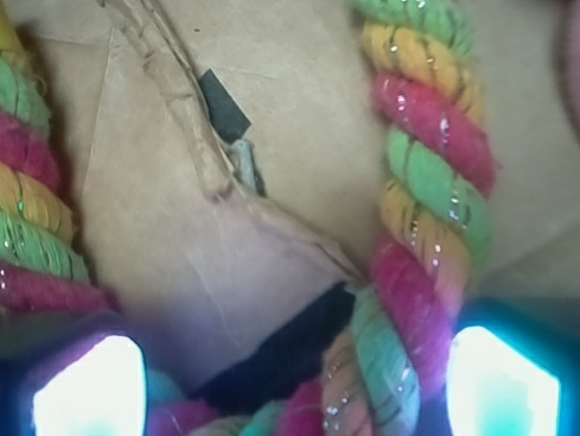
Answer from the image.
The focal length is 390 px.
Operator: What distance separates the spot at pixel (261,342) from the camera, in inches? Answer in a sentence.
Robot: From where the picture was taken, the spot at pixel (261,342) is about 3.2 in away.
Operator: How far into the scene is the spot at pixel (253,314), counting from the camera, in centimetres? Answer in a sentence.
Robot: The camera sees the spot at pixel (253,314) at a depth of 8.1 cm.
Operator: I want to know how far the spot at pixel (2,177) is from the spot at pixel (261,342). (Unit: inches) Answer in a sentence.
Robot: Going straight from the spot at pixel (2,177) to the spot at pixel (261,342) covers 2.3 in.
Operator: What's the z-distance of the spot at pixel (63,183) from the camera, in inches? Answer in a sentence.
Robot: From where the picture was taken, the spot at pixel (63,183) is about 3.3 in away.
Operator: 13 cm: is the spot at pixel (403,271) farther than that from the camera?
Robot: no
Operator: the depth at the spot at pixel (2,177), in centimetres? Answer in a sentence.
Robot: The range from the camera to the spot at pixel (2,177) is 6.7 cm.
